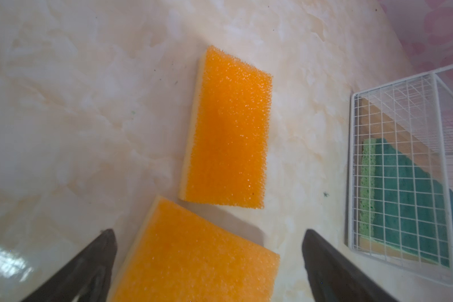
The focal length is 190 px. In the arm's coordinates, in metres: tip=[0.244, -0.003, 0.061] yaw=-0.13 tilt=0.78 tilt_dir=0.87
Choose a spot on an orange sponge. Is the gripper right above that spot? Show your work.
Orange sponge: pixel (186, 261)
Going straight down, the gripper lands at: (178, 222)
Gap right in the picture ≈ 0.007 m
Gap up in the picture ≈ -0.023 m
Picture right, in the arm's axes = (cos(yaw), sin(yaw)) = (cos(-0.13), sin(-0.13)) = (0.992, -0.130)
Picture up, in the arm's axes = (-sin(yaw), cos(yaw)) = (0.130, 0.992)
Move = gap right × picture right + gap up × picture up = 0.007 × (0.992, -0.130) + (-0.023) × (0.130, 0.992) = (0.004, -0.024) m
Target = tip + move = (0.244, -0.003) + (0.004, -0.024) = (0.248, -0.027) m
Distance to move = √(0.004² + (-0.024)²) = 0.024 m
Lined up (within 0.02 m)? 0.024 ≥ 0.02, so no
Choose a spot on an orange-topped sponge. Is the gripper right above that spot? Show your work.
Orange-topped sponge: pixel (226, 149)
Going straight down, the gripper lands at: (178, 222)
Gap right in the picture ≈ 0.038 m
Gap up in the picture ≈ 0.046 m
Picture right, in the arm's axes = (cos(yaw), sin(yaw)) = (cos(-0.13), sin(-0.13)) = (0.992, -0.130)
Picture up, in the arm's axes = (-sin(yaw), cos(yaw)) = (0.130, 0.992)
Move = gap right × picture right + gap up × picture up = 0.038 × (0.992, -0.130) + 0.046 × (0.130, 0.992) = (0.044, 0.041) m
Target = tip + move = (0.244, -0.003) + (0.044, 0.041) = (0.288, 0.038) m
Distance to move = √(0.044² + 0.041²) = 0.060 m
Lined up (within 0.02 m)? 0.060 ≥ 0.02, so no
